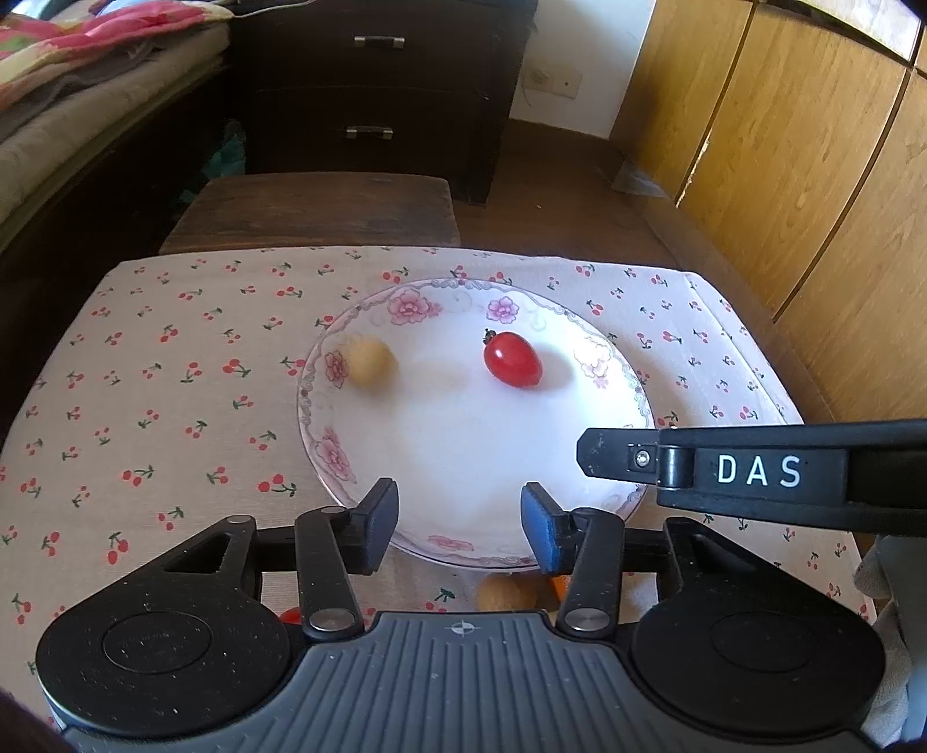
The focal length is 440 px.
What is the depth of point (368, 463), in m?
0.203
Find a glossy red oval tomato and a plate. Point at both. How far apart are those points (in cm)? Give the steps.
Glossy red oval tomato: at (510, 357), depth ≈ 24.1 cm
Plate: at (458, 438), depth ≈ 22.6 cm
Offset in the image plane ≈ 5.2 cm
Depth offset = 24.1 − 22.6 = 1.5 cm
Distance = √(offset in the image plane² + depth offset²) = √(5.2² + 1.5²) = 5.4 cm
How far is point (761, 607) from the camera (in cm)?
5.4
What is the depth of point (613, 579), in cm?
7.1
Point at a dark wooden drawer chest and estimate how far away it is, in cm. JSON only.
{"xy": [339, 84], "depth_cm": 64.0}
